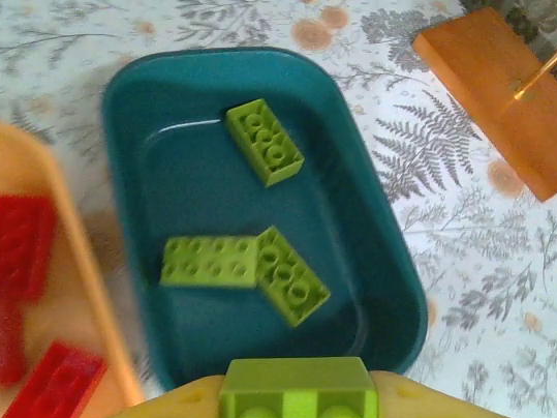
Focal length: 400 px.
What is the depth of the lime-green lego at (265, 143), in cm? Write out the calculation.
Actual size ≈ 6.8 cm
Edges: (239, 105), (288, 177)
Size in pixels = √((288 − 239)² + (177 − 105)²) = 87 px
Distance = focal length × actual size ÷ size in pixels = 400 × 6.8 ÷ 87 = 31.3 cm
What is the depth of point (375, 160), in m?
0.36
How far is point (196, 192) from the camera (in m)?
0.31
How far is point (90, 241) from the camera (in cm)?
27.7
